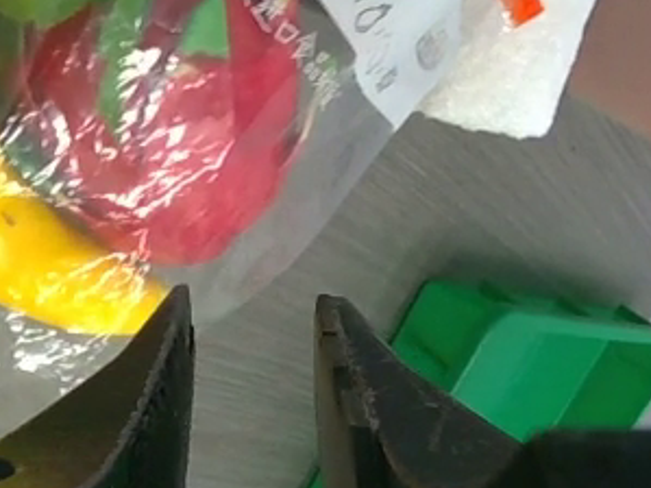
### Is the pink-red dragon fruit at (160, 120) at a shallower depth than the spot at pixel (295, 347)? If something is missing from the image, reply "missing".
Yes.

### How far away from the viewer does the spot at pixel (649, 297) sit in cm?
Approx. 83.7cm.

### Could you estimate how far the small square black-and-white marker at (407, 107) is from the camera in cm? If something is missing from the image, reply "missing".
missing

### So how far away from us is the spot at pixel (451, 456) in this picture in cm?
Approx. 8.0cm.

